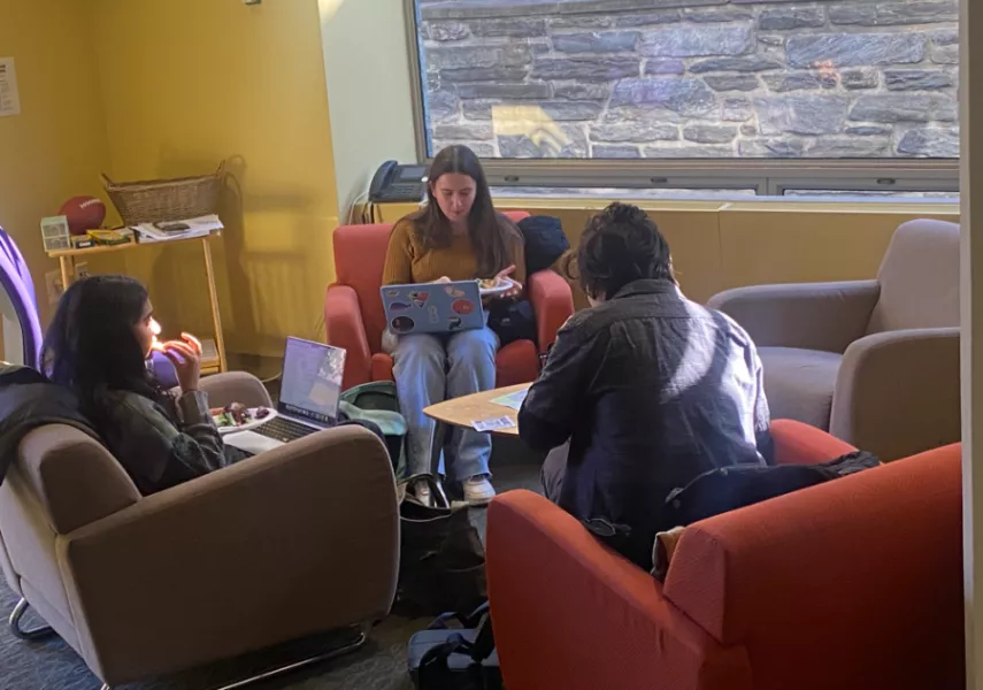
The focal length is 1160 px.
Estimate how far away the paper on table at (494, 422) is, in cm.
276.8
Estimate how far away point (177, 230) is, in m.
4.465
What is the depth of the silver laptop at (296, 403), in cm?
288.9
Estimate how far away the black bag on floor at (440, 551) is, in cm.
281.8
